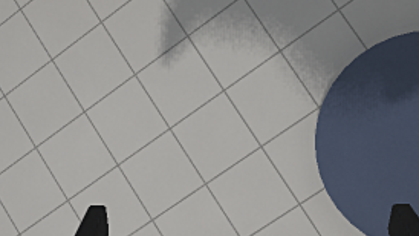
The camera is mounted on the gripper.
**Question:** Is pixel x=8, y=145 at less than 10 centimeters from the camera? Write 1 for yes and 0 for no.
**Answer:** 0

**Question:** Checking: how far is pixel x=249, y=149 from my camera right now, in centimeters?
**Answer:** 24

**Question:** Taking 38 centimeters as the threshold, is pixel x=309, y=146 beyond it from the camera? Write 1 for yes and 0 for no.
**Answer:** 0

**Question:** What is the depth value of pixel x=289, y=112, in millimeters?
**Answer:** 233

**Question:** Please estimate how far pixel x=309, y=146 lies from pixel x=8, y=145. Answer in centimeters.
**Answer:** 14

